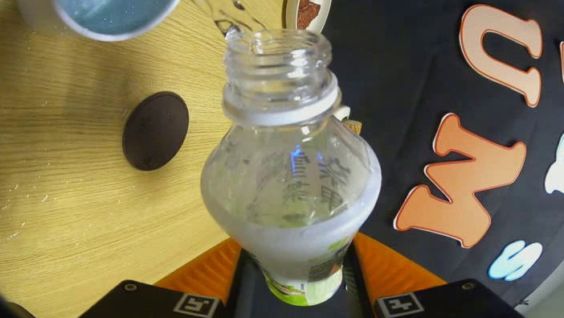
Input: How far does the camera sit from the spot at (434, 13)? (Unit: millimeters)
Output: Approximately 521 mm.
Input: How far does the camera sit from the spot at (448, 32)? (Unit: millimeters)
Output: Approximately 519 mm.
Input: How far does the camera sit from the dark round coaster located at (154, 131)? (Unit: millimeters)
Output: Approximately 266 mm.
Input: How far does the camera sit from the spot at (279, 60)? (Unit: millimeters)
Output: Approximately 64 mm.
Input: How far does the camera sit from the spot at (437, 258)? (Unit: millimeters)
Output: Approximately 599 mm.
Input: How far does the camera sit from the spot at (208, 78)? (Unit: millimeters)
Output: Approximately 315 mm.
